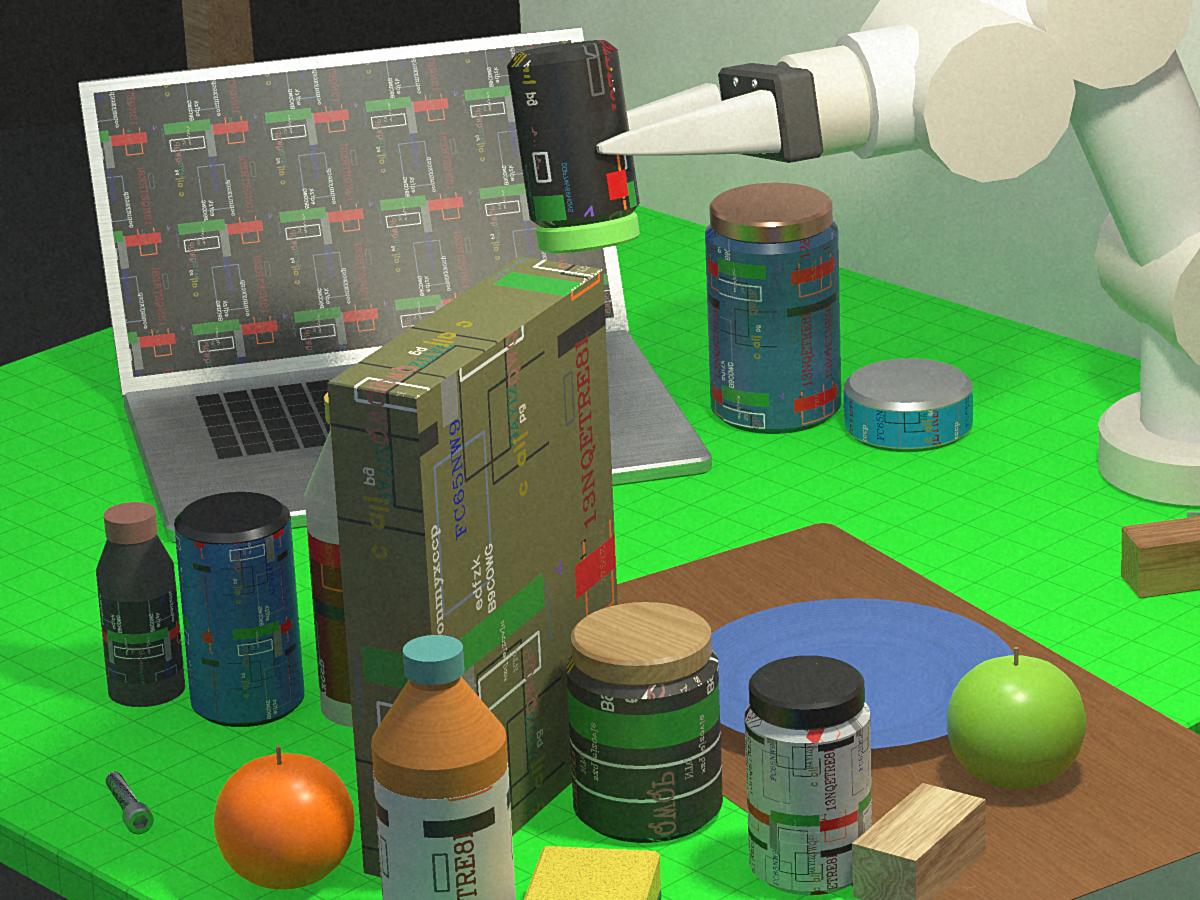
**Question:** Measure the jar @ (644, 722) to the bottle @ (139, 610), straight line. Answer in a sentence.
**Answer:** My estimate is 35 cm.

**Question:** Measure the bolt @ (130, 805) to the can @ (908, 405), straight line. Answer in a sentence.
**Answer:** My estimate is 66 cm.

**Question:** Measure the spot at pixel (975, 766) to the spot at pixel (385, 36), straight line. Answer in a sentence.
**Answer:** My estimate is 356 cm.

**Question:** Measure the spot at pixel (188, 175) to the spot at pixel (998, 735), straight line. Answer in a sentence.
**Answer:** My estimate is 86 cm.

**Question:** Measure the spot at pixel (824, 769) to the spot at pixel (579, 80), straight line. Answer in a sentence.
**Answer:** My estimate is 47 cm.

